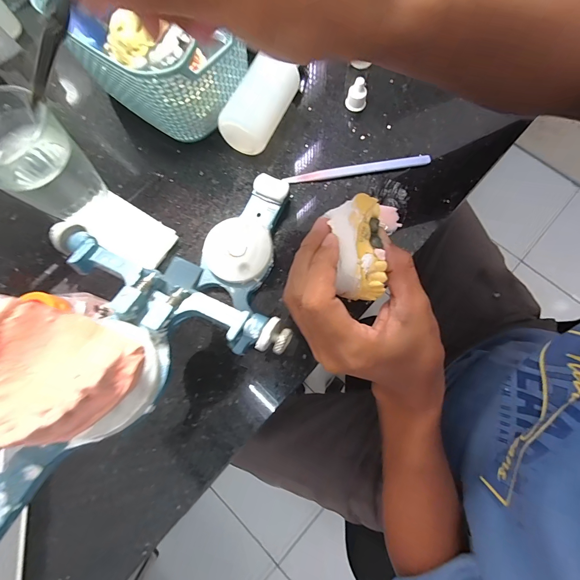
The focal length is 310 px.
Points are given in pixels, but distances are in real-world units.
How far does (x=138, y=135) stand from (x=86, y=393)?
295 mm

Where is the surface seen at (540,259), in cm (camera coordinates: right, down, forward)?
(85.6, -10.5, 106.0)

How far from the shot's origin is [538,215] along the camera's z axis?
102.6 cm

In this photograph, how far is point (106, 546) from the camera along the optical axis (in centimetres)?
22.0

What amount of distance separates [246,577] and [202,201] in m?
1.039

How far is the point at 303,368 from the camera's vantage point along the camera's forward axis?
0.252 metres

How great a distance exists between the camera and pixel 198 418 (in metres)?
0.243

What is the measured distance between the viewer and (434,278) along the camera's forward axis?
1.769 ft

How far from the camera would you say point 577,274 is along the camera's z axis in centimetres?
102.3

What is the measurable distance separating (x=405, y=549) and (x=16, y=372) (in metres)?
0.323

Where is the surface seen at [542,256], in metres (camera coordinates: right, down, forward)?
(0.857, -0.114, 1.056)

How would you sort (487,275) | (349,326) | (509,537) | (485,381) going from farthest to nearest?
(487,275) → (485,381) → (509,537) → (349,326)

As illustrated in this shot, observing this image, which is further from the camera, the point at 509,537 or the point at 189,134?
the point at 189,134

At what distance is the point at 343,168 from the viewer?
0.970ft

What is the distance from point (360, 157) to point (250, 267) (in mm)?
156

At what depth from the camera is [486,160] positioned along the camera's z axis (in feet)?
0.970

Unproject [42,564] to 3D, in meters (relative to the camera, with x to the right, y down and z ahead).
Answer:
(-0.175, 0.194, 0.220)

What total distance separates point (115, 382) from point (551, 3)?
0.298 m

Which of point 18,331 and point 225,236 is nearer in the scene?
point 18,331

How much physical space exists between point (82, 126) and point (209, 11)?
29.1 cm

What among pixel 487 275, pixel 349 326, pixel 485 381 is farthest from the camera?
pixel 487 275

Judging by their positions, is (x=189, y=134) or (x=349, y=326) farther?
(x=189, y=134)

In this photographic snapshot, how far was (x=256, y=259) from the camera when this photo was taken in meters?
0.258
